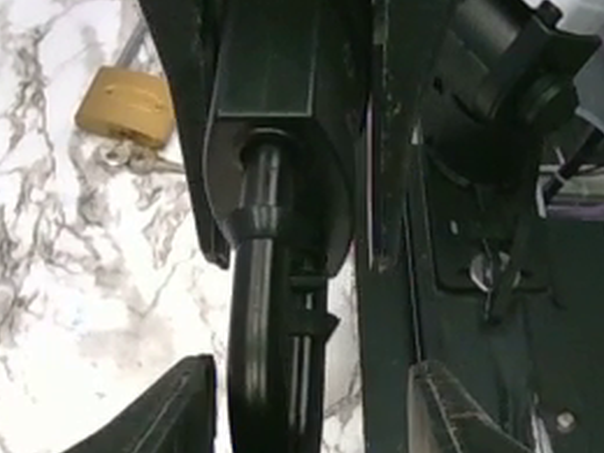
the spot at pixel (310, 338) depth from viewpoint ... 14.3 cm
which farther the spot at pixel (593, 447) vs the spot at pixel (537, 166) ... the spot at pixel (537, 166)
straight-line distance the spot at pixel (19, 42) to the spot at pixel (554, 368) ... 39.7 cm
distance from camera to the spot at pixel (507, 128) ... 51.1 cm
